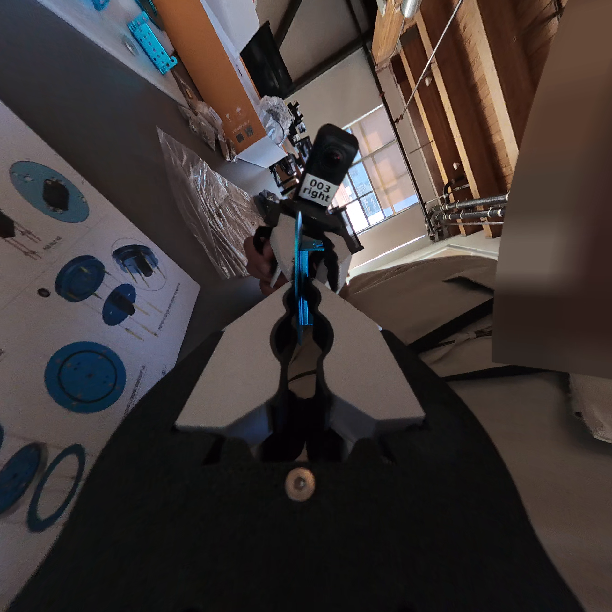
the spot at (51, 273) distance from the spot at (433, 109) (m) ... 6.35
the spot at (207, 364) depth (from camera) (m) ... 0.08
camera range to the spot at (433, 109) (m) ... 4.74
the spot at (363, 332) / the spot at (493, 47) distance (m) ... 4.48
